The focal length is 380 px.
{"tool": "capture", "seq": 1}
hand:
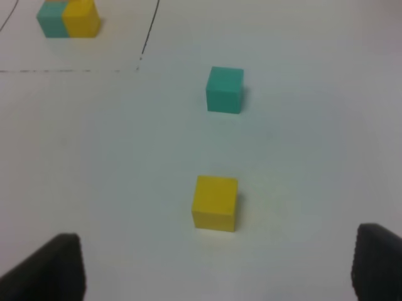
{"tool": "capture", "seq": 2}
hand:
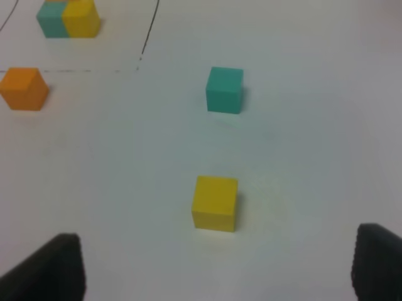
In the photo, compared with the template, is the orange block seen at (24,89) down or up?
down
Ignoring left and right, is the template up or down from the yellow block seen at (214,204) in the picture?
up
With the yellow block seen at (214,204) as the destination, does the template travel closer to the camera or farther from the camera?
closer
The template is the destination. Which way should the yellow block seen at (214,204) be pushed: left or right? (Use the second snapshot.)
left
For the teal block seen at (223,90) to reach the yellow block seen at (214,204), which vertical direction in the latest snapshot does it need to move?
down
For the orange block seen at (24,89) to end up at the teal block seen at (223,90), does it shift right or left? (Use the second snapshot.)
right
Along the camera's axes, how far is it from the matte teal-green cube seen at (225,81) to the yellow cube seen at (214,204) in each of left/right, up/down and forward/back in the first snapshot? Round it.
left 2 centimeters; down 12 centimeters; back 9 centimeters
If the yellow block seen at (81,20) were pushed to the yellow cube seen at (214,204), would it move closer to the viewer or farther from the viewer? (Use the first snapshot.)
closer
